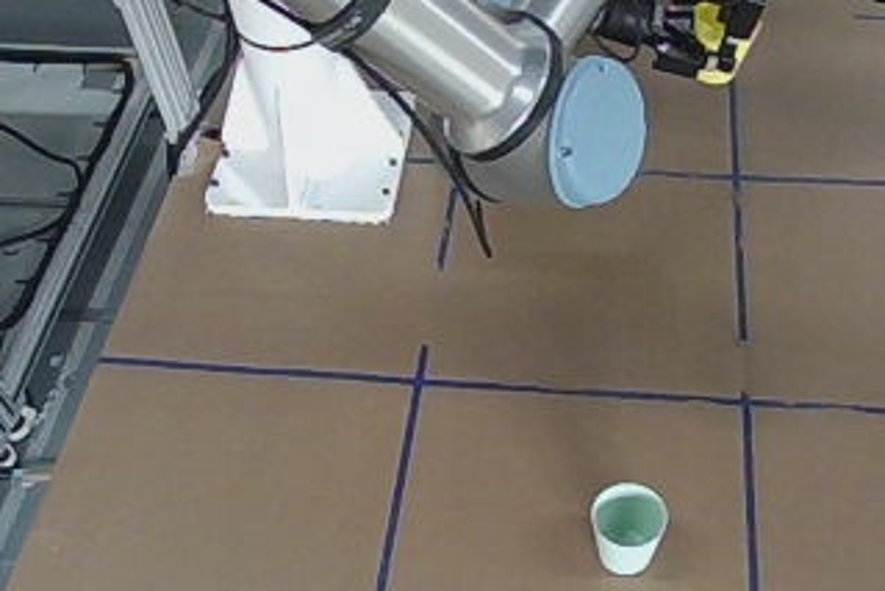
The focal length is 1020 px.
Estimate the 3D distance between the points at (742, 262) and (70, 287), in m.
1.692
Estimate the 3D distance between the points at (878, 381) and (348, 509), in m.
0.655
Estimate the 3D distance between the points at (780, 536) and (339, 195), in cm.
76.3
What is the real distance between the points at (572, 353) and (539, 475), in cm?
18.3
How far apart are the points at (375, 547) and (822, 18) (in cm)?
117.8
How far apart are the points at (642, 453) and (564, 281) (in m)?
0.285
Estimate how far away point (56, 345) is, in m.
2.337
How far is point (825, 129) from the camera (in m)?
1.526
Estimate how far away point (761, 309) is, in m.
1.323
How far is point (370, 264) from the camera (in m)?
1.364
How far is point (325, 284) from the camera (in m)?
1.345
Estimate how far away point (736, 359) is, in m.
1.274
